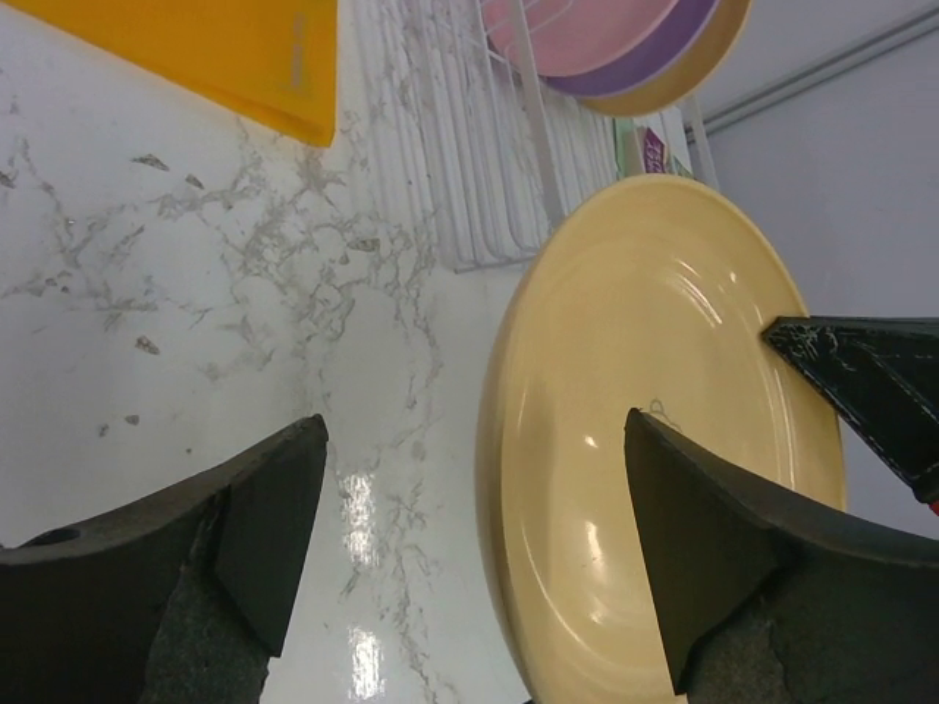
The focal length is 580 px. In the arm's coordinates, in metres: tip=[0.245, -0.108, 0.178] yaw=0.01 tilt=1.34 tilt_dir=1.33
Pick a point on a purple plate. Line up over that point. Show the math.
Purple plate: at (660, 50)
Where the gripper would land: (471, 425)
Offset right in the picture ~ 0.256 m
Offset up in the picture ~ 0.362 m
Picture right, in the arm's axes = (cos(yaw), sin(yaw)) = (cos(0.01), sin(0.01)) = (1.000, 0.010)
Picture up, in the arm's axes = (-sin(yaw), cos(yaw)) = (-0.010, 1.000)
Move = offset right * picture right + offset up * picture up = 0.256 * (1.000, 0.010) + 0.362 * (-0.010, 1.000) = (0.252, 0.365) m
Goal = tip + move = (0.245, -0.108) + (0.252, 0.365) = (0.497, 0.257) m
Length of the move = sqrt(0.252**2 + 0.365**2) = 0.444 m
Already lined up (within 0.02 m)? 0.444 >= 0.02, so no
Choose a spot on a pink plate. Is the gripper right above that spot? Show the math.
Pink plate: at (578, 35)
Where the gripper would land: (471, 425)
Offset right in the picture ~ 0.202 m
Offset up in the picture ~ 0.369 m
Picture right, in the arm's axes = (cos(yaw), sin(yaw)) = (cos(0.01), sin(0.01)) = (1.000, 0.010)
Picture up, in the arm's axes = (-sin(yaw), cos(yaw)) = (-0.010, 1.000)
Move = offset right * picture right + offset up * picture up = 0.202 * (1.000, 0.010) + 0.369 * (-0.010, 1.000) = (0.198, 0.371) m
Goal = tip + move = (0.245, -0.108) + (0.198, 0.371) = (0.443, 0.263) m
Length of the move = sqrt(0.198**2 + 0.371**2) = 0.421 m
Lined up (within 0.02 m)? 0.421 >= 0.02, so no
